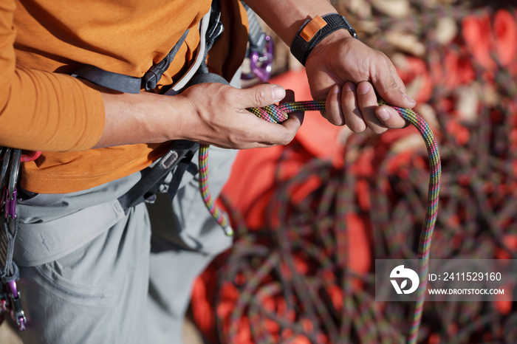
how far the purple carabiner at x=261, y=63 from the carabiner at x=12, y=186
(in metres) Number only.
0.388
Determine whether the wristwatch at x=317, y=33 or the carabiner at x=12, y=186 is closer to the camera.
carabiner
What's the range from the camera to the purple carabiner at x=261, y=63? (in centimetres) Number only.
68.8
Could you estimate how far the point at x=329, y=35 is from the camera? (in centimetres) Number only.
52.7
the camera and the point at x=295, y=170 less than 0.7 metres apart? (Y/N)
N
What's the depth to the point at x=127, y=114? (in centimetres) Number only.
42.3
